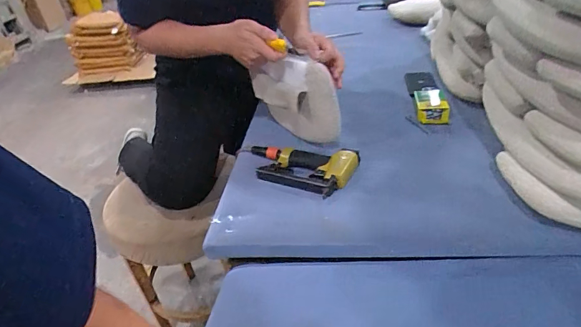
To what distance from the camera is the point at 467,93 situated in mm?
984

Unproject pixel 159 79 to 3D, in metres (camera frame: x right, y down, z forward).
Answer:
(-0.401, -0.257, 1.194)

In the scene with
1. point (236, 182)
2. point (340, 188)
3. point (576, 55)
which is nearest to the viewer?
point (576, 55)

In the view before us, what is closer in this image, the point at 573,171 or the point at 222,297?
the point at 573,171

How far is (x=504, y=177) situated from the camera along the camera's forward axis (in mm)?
705

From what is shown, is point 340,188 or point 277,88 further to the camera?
point 277,88

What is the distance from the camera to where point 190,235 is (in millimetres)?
1038

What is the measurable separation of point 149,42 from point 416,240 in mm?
844

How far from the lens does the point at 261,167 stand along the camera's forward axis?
2.863 feet

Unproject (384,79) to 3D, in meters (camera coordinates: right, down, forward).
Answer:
(0.309, -0.277, 1.267)

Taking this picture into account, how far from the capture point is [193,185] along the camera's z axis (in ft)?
5.00

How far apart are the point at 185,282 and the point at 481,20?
1456mm

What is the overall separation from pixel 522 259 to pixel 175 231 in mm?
825

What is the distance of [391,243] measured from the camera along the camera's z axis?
685mm

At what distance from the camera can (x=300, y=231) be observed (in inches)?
28.40

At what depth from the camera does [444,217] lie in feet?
2.31

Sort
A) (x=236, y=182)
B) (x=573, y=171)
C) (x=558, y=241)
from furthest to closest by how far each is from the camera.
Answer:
1. (x=236, y=182)
2. (x=558, y=241)
3. (x=573, y=171)

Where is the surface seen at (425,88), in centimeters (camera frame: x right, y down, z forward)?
(37.5, -20.8, 106.0)

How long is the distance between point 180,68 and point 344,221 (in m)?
0.68

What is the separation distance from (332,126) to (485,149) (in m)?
0.34

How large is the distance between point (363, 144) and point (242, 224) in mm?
355

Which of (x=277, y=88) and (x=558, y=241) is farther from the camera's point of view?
(x=277, y=88)

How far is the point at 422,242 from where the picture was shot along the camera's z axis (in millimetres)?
681
